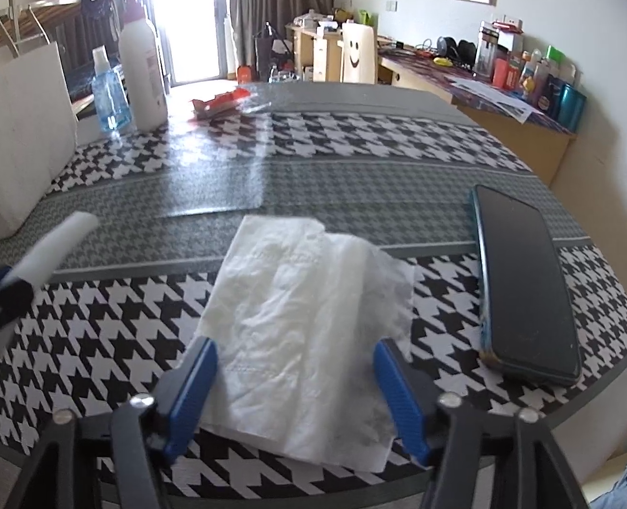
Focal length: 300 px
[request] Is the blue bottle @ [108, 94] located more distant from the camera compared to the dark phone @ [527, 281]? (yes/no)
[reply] Yes.
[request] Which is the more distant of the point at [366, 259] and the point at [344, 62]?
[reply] point at [344, 62]
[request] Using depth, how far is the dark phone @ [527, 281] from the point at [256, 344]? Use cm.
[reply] 16.1
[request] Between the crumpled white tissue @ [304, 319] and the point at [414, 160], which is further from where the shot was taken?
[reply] point at [414, 160]
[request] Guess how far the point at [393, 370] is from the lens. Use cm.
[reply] 9.1
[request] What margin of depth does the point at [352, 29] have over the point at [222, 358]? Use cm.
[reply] 75.1
